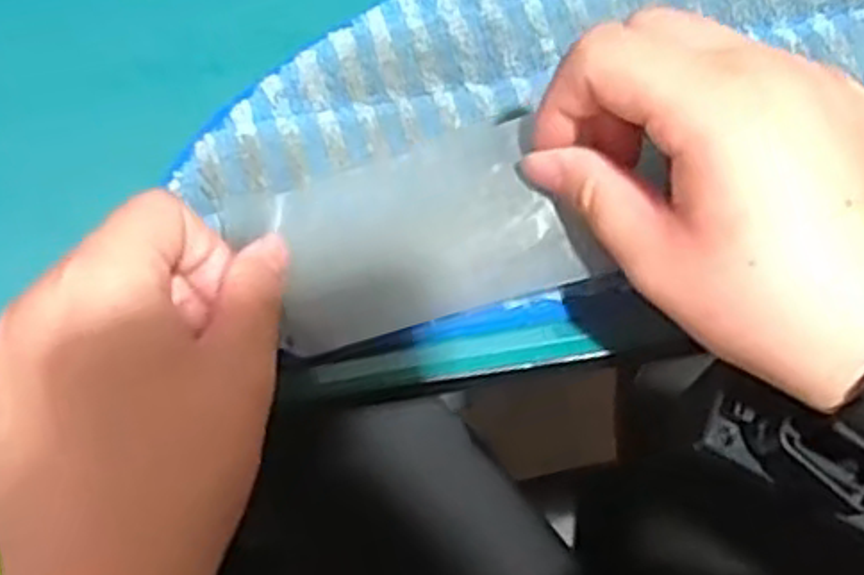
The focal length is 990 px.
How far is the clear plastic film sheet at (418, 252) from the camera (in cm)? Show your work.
Edges: (281, 346), (595, 242)
Actual size ≈ 10.1 cm
Size in pixels = √((595 − 281)² + (346 − 242)²) = 331 px
Distance = focal length × actual size ÷ size in pixels = 990 × 10.1 ÷ 331 = 30.2 cm
